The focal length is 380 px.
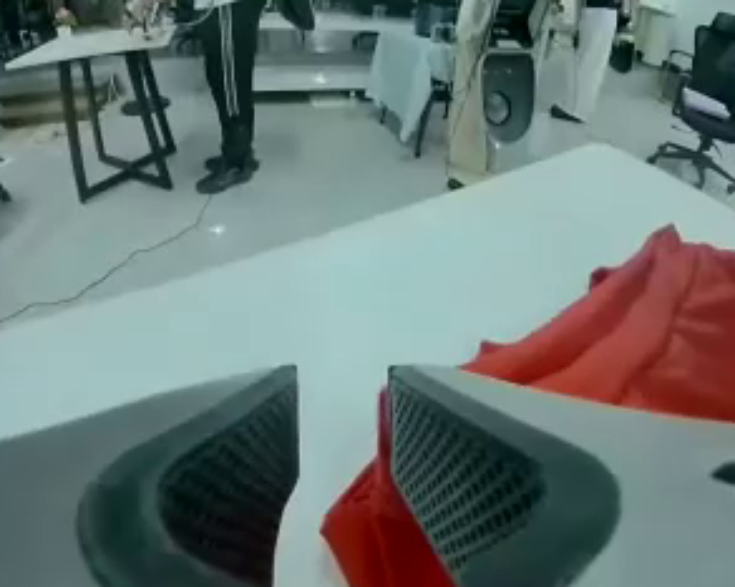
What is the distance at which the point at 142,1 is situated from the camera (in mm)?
1015

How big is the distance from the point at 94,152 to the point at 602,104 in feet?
14.468

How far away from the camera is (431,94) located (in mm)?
1815

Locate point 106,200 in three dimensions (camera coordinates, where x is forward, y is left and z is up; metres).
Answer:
(1.613, 1.302, 0.402)

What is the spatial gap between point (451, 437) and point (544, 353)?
0.169 m

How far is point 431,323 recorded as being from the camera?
285 mm

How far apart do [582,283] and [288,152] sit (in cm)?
201.8

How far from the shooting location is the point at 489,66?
150.6 centimetres

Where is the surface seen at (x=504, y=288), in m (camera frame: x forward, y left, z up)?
(0.313, -0.113, 0.001)

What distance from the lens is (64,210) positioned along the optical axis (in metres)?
1.519

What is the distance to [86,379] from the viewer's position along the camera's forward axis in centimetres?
22.2

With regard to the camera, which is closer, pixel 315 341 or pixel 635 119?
pixel 315 341

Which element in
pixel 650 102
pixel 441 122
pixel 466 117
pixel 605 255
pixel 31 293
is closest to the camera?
pixel 605 255

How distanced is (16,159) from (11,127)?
31.93 inches

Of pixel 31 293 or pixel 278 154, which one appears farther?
pixel 278 154

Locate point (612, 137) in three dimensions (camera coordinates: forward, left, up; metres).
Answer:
(2.573, -1.978, 1.118)

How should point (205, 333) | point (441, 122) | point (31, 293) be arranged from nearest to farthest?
1. point (205, 333)
2. point (31, 293)
3. point (441, 122)

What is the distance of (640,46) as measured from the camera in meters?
3.939

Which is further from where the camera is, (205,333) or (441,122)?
(441,122)

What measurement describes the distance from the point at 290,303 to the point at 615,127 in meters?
3.539

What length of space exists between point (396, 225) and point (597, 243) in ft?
0.680

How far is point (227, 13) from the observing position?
1.164 metres

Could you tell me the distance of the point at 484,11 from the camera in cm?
130.8
